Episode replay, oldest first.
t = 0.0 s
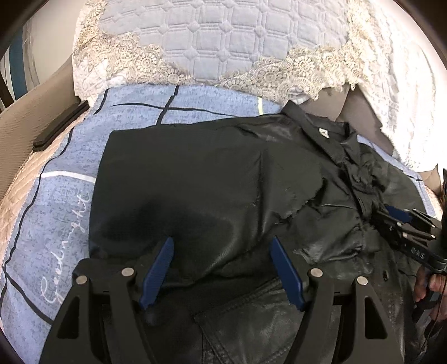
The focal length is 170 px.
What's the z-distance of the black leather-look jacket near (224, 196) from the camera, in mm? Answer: 142
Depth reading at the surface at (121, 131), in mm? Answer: 172
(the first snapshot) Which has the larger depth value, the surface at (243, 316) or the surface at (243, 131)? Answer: surface at (243, 131)
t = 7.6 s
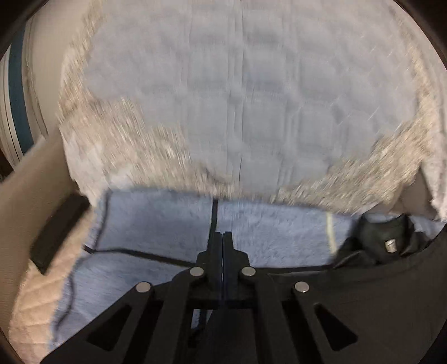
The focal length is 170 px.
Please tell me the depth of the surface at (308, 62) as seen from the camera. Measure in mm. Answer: 128
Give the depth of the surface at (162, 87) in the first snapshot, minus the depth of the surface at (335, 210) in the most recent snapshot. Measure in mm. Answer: 71
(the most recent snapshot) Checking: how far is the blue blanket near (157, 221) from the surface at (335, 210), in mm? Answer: 245
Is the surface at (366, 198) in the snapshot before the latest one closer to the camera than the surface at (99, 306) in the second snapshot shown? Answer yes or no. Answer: no
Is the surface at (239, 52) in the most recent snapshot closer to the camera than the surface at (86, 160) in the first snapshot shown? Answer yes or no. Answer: yes
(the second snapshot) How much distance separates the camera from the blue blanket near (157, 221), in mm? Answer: 196
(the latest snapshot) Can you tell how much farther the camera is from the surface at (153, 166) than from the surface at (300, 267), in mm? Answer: 46
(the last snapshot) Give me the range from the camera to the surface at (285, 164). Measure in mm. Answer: 186
